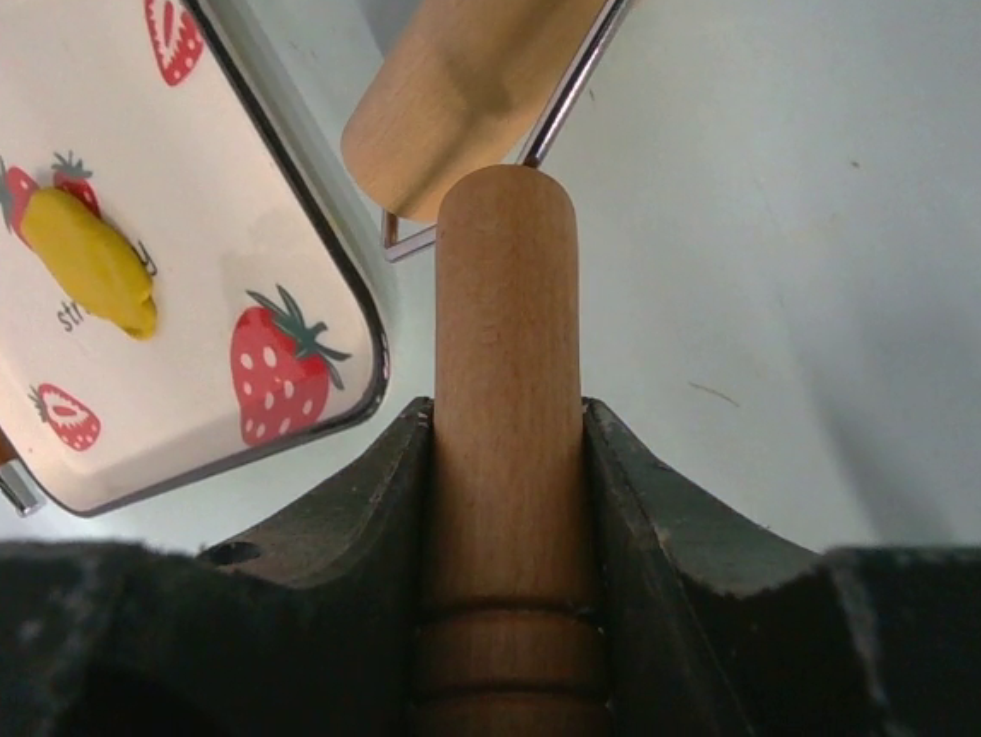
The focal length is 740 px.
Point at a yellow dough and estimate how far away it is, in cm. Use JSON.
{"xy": [88, 253], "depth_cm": 33.3}
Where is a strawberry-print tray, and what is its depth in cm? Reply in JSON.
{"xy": [36, 74], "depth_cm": 31.3}
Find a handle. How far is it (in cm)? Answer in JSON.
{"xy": [510, 647], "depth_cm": 9.9}
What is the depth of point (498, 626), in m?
0.10
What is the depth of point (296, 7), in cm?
23.3
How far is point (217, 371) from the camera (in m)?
0.34
